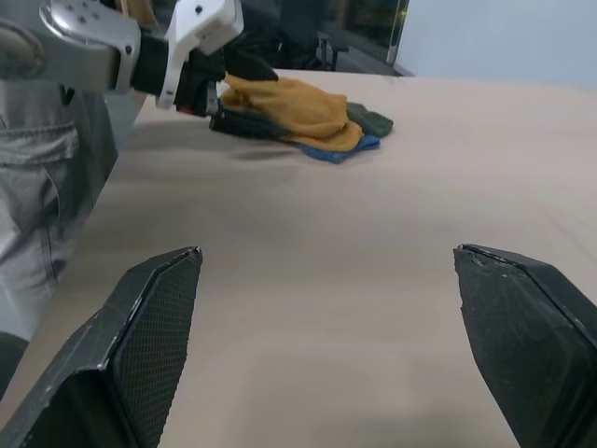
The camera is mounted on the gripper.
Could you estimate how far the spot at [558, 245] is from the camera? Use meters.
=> 0.298 meters
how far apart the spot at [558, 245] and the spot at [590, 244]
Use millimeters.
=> 31 millimeters
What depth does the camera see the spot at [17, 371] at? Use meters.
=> 0.175 meters
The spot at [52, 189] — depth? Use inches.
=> 25.6 inches
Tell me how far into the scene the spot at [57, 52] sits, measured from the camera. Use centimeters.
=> 26.9 centimeters
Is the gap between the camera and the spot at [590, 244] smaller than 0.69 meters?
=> yes
